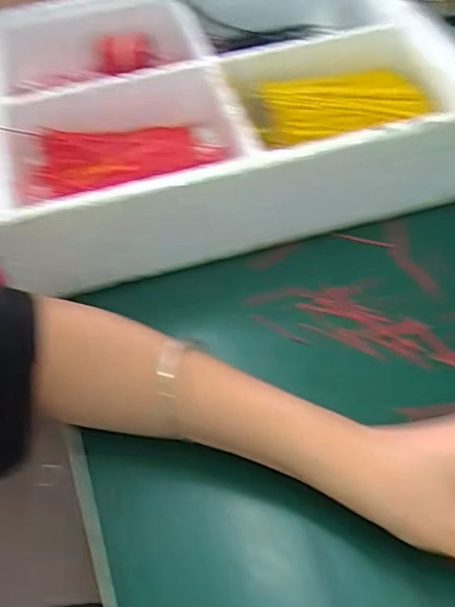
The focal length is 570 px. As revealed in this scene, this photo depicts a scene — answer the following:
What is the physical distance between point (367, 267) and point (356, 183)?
0.198 feet

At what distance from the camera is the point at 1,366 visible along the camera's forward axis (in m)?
0.295

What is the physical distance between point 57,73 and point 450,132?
0.402m

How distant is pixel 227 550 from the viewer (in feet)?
0.998

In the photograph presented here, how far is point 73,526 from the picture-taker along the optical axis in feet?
3.714

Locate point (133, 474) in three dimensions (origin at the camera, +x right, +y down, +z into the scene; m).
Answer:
(-0.055, 0.102, 0.332)

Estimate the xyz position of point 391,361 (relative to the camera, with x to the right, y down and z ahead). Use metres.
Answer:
(0.107, 0.038, 0.365)

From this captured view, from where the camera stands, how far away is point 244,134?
0.448 metres

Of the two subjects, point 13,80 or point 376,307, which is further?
point 13,80

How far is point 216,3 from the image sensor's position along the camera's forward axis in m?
0.609

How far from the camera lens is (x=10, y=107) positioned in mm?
487

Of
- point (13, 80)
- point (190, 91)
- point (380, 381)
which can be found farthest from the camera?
point (13, 80)

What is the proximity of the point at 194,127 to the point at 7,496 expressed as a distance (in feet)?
3.004

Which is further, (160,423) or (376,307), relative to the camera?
(376,307)

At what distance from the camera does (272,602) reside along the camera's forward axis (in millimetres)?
288

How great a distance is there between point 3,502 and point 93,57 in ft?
2.920

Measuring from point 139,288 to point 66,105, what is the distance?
189 millimetres

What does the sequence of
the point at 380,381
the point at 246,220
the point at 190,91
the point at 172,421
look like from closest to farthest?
the point at 172,421
the point at 380,381
the point at 246,220
the point at 190,91

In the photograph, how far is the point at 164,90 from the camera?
0.483m

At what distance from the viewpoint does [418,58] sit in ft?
1.662

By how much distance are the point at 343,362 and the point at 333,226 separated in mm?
124

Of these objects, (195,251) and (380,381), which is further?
(195,251)

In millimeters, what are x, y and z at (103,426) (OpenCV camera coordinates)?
(-74, 74, 338)
